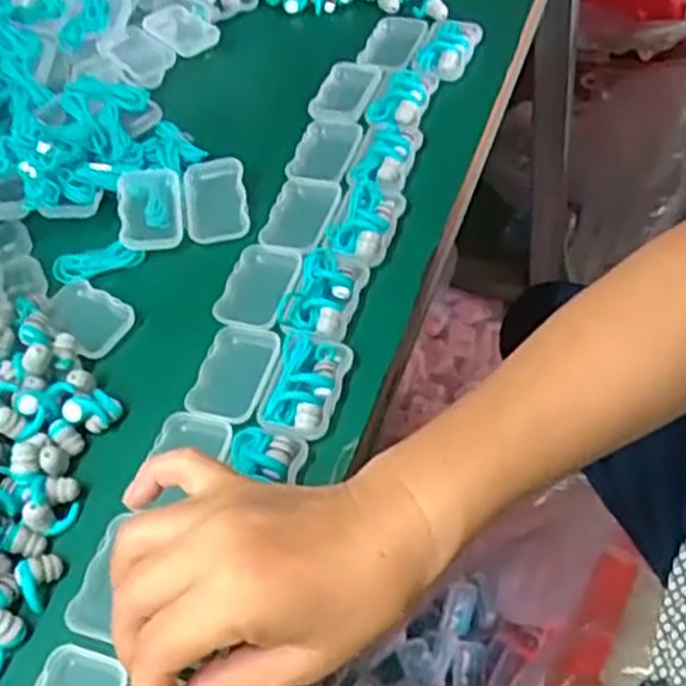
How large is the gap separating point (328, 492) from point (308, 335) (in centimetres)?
12.1

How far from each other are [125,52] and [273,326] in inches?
11.95

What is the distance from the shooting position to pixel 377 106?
555 mm

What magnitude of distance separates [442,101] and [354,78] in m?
0.067

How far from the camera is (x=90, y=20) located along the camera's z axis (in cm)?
59.3

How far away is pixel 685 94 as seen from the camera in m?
1.130

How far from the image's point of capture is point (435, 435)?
1.125 ft

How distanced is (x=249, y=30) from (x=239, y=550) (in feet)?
1.596

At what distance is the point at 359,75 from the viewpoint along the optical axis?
586 millimetres

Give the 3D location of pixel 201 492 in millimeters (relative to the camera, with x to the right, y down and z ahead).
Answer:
(-56, 59, 336)

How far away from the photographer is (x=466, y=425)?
1.115 feet

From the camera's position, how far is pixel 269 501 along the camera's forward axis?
12.89 inches

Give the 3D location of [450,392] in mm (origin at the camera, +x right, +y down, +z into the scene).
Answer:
(146, 67, 1137)

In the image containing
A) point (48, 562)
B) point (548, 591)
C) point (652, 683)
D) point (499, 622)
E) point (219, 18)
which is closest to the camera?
point (48, 562)

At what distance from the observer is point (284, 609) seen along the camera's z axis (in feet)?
0.959

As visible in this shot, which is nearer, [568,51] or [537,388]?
[537,388]

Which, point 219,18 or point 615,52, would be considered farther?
point 615,52

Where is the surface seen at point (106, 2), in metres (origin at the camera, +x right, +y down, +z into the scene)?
(-0.175, -0.252, 0.617)

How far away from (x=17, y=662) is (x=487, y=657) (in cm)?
63.2

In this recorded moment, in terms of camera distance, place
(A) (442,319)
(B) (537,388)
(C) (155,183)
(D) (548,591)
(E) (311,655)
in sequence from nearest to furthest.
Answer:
(E) (311,655) → (B) (537,388) → (C) (155,183) → (D) (548,591) → (A) (442,319)

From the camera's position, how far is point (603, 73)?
1.023 metres

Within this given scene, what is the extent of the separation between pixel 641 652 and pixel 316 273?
32.6 cm
